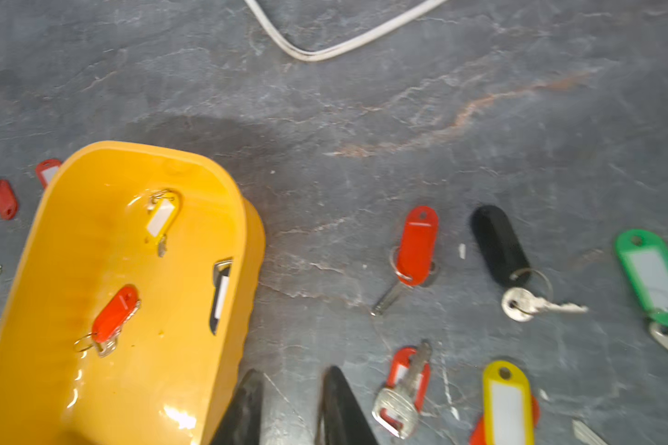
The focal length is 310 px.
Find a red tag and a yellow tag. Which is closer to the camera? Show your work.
Red tag: at (423, 223), depth ≈ 20.0 cm
Yellow tag: at (506, 385), depth ≈ 17.5 cm
Comparison: 17.5 < 20.0
Closer to the camera: yellow tag
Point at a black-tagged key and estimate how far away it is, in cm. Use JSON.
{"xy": [506, 260], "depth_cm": 18.8}
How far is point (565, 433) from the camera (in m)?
0.168
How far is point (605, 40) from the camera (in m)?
0.203
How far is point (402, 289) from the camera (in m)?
0.203
